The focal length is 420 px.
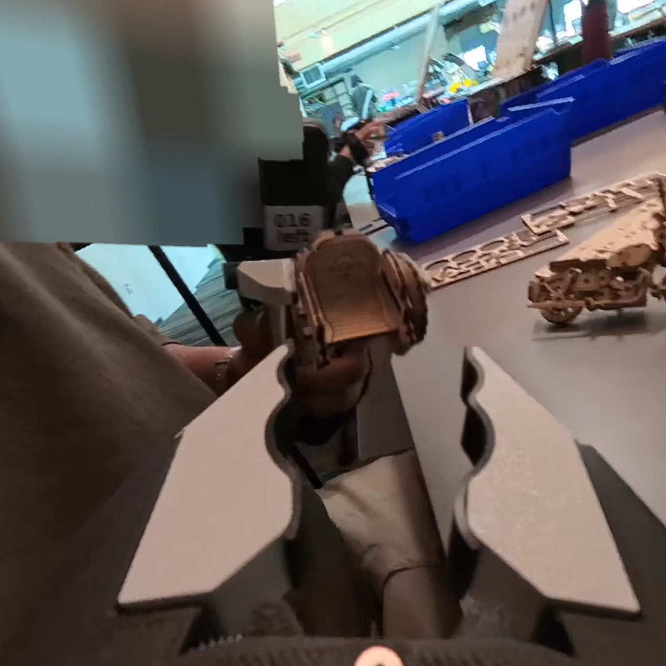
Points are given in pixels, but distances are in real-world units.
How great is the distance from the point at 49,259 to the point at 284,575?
26.6cm

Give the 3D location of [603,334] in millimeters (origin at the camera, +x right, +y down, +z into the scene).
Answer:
(200, 2, 292)

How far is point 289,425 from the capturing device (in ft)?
0.351

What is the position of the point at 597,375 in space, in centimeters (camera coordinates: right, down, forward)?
(17.4, 2.9, 25.8)

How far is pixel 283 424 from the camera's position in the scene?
0.102 metres

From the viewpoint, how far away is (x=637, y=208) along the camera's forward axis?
439 mm

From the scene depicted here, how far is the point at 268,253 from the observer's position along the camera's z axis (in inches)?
12.17

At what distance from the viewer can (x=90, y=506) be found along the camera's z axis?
0.176 metres

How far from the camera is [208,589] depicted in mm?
61

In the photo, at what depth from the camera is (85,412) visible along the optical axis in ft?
0.670

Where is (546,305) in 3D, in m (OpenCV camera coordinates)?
(0.168, -0.020, 0.319)

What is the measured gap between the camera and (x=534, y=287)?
0.334m

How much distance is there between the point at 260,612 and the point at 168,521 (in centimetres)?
2.6

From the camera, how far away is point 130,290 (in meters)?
3.920
